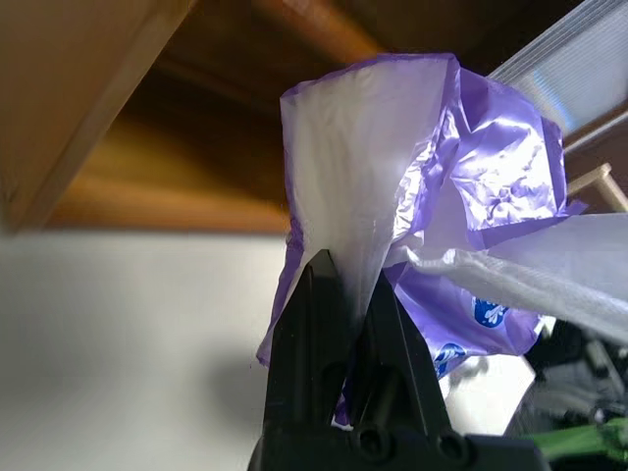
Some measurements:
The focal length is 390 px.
Which lies at a shorter distance from the camera: the spot at pixel <443, 140> or the spot at pixel <495, 326>? The spot at pixel <443, 140>
Would you say the spot at pixel <107, 59> or the spot at pixel <406, 239> is farther from the camera? The spot at pixel <107, 59>
If you measured from the camera, would the spot at pixel <315, 141> or the spot at pixel <295, 448> be closer? The spot at pixel <295, 448>
Could you estimate how far the spot at pixel <512, 163> is from the camera? No need to be exact. 5 inches
Estimate the true distance between the spot at pixel <512, 163> and the spot at pixel <295, 448>. No need to be exact. 5 inches
In the actual world, the spot at pixel <406, 239> is how far from the spot at pixel <107, 59>? No need to be exact. 5 inches
